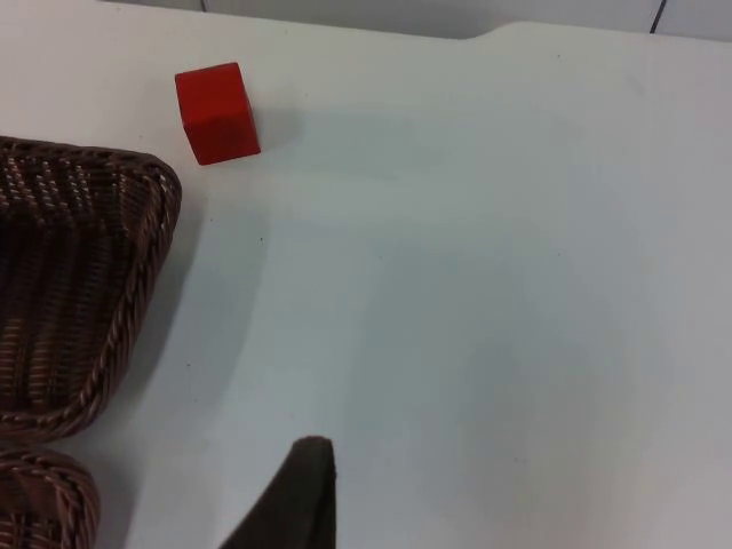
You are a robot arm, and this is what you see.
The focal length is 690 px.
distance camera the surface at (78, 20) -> 24.6 inches.
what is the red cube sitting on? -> the white table
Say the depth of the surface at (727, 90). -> 21.9 inches.
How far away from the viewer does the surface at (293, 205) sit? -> 20.6 inches.
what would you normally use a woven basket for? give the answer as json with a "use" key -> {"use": "holding or storing things"}
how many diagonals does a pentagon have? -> five
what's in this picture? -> a mostly bare white tabletop with a small block and two dark brown woven baskets at the left, plus a black gripper tip poking in at the bottom.
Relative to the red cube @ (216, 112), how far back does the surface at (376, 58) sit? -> 3.4 inches.
